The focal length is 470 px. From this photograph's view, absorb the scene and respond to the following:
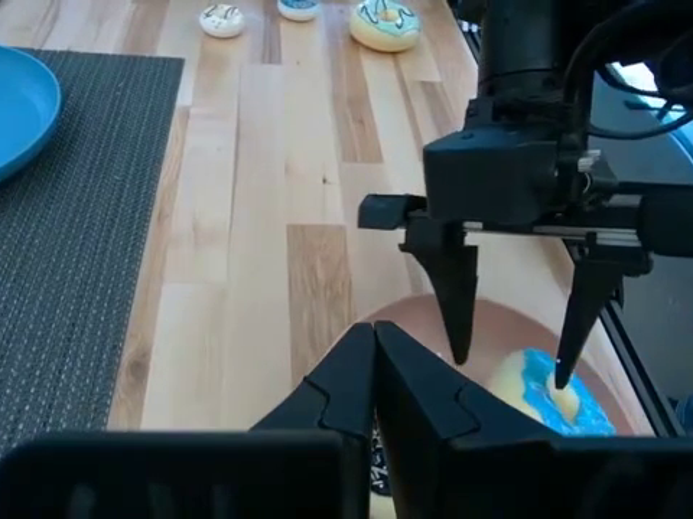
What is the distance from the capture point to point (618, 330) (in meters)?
0.354

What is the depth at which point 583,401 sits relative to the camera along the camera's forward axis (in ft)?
0.878

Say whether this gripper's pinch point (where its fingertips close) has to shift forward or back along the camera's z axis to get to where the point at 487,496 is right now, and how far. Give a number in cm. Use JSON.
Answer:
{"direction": "back", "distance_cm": 6.2}

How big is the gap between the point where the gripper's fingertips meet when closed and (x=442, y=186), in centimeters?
11.7

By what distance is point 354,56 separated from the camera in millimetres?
533

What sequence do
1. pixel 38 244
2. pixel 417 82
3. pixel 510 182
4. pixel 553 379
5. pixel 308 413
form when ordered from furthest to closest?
1. pixel 417 82
2. pixel 38 244
3. pixel 553 379
4. pixel 510 182
5. pixel 308 413

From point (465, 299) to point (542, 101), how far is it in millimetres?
114

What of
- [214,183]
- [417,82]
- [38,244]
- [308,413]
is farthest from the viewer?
[417,82]

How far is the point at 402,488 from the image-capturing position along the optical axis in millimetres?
80

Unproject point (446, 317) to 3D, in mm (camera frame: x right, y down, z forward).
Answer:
(60, 35, 280)

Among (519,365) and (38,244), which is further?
(38,244)

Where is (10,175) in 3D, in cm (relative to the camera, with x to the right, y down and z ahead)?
(-24.8, -6.2, 33.6)

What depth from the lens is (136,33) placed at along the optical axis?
0.502m

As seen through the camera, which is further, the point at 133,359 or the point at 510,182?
the point at 133,359

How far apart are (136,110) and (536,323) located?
384 mm

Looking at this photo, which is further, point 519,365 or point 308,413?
point 519,365

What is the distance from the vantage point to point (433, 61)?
1.811ft

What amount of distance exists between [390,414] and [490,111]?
19.7 cm

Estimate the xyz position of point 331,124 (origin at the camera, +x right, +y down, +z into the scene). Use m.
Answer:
(-0.015, -0.131, 0.454)

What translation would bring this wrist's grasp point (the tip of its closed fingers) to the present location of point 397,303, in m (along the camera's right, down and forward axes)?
(0.027, 0.009, 0.201)

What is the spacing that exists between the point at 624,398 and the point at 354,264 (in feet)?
0.680

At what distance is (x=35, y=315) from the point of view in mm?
290

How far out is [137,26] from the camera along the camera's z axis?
1.674 ft

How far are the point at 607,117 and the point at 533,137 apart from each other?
2.263 metres

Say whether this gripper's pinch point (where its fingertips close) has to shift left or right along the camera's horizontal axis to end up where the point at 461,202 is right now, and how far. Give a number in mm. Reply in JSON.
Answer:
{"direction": "right", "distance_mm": 43}

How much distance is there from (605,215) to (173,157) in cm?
32.7

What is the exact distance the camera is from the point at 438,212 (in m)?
0.213
